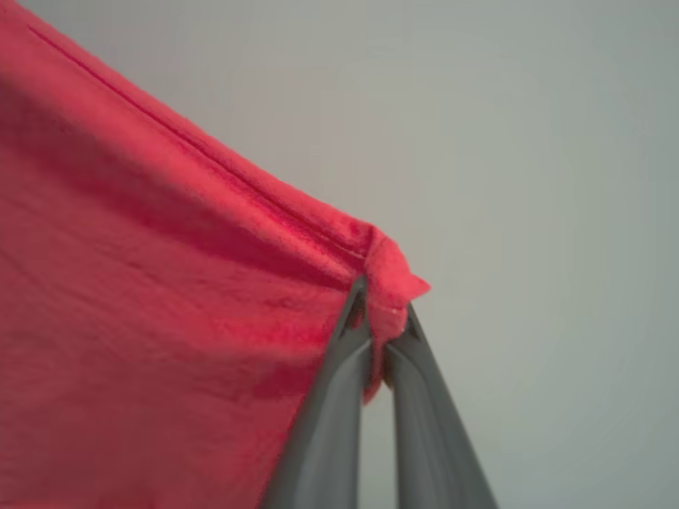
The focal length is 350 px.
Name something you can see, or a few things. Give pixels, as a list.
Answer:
- red garment [126,282]

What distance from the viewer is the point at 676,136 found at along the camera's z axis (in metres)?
0.196

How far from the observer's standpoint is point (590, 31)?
0.679 feet

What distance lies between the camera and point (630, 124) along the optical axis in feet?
0.663

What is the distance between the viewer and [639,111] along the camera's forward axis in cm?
19.9
